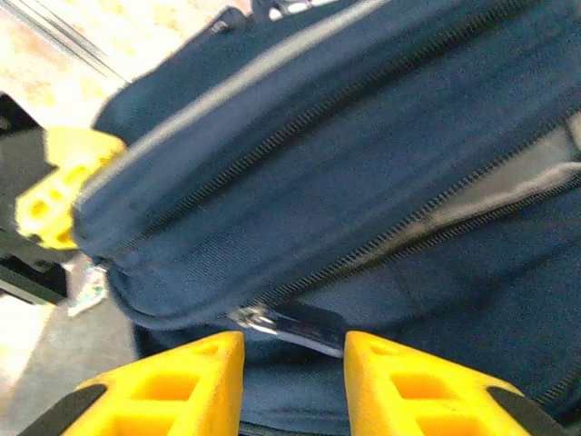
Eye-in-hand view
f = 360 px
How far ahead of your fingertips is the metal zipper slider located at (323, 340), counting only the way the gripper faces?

0.039 metres.

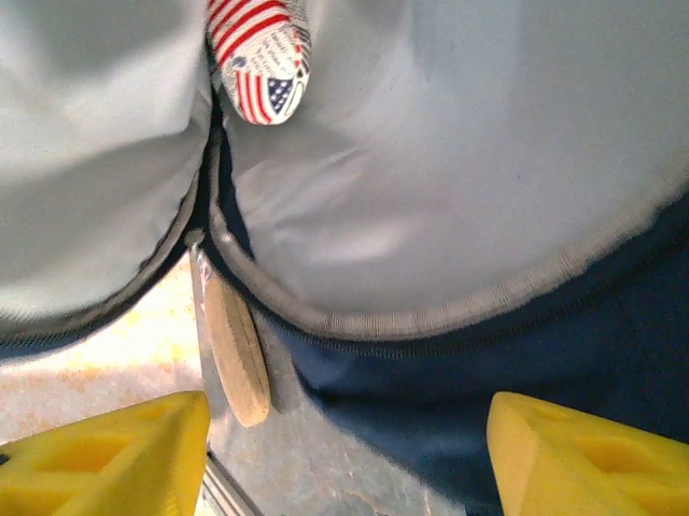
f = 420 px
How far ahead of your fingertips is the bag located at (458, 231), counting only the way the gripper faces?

0.077 metres.

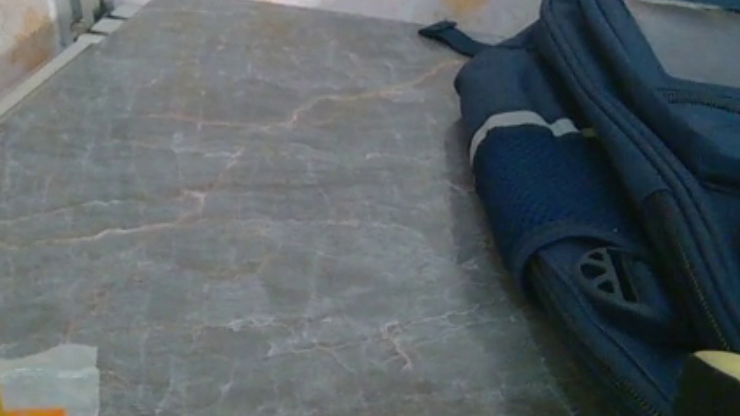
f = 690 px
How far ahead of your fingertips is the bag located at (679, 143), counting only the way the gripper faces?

0.160 metres.

